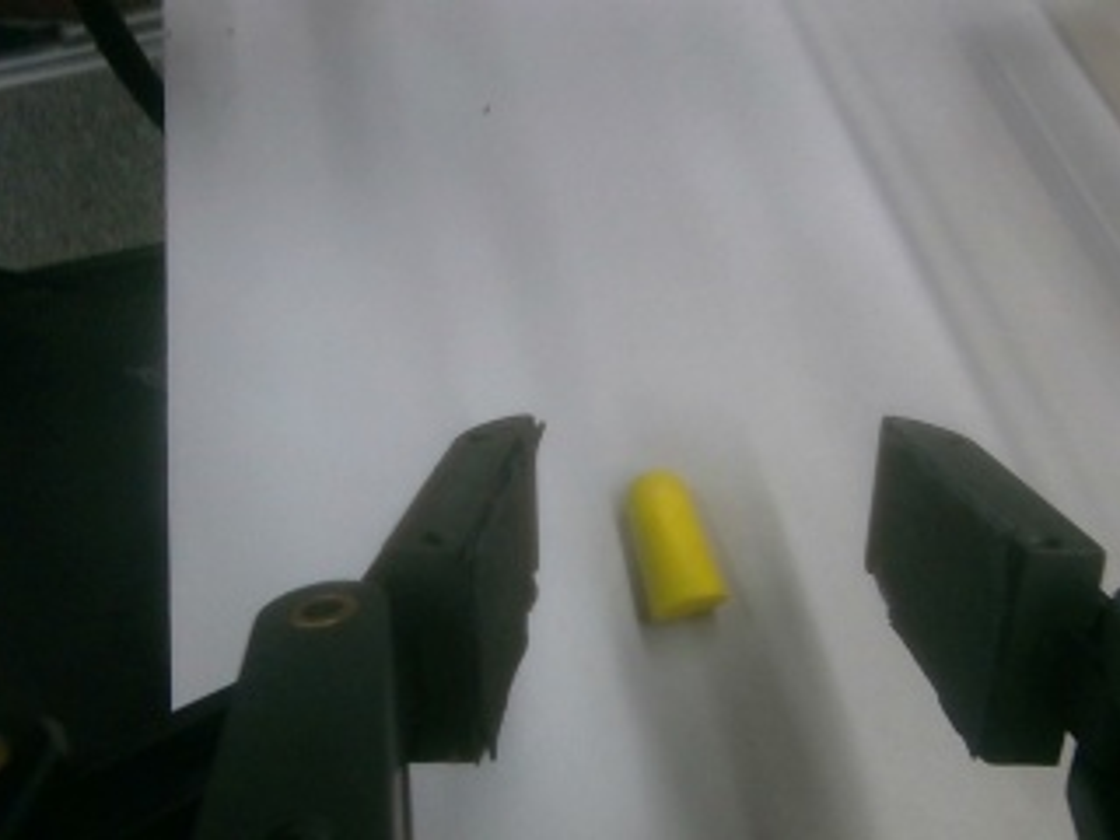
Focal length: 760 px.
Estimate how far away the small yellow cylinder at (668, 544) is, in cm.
12.7
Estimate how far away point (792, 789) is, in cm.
12.0
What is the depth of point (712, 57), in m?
0.178
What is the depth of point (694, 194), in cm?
16.3
